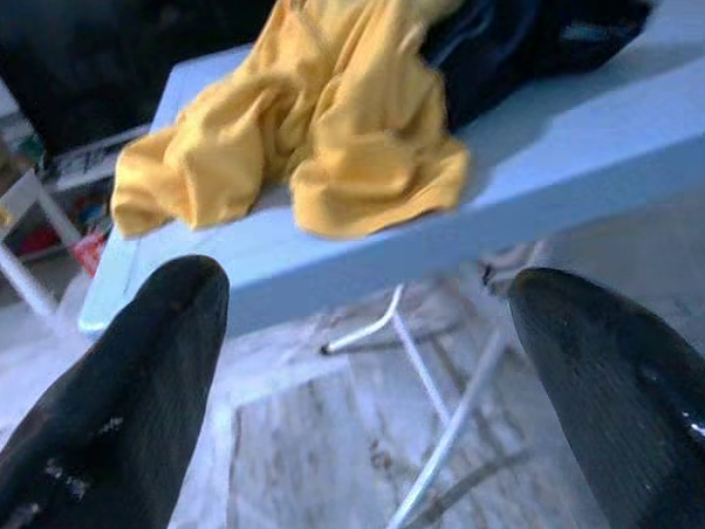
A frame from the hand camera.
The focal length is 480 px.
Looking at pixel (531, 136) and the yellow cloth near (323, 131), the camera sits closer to the yellow cloth near (323, 131).
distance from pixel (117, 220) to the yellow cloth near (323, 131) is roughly 16.7 cm
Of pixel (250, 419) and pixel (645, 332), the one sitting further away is pixel (250, 419).
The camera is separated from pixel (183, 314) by 7.5 cm.
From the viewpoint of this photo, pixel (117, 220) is 33.5 cm away.
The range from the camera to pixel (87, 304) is 27.7 cm.
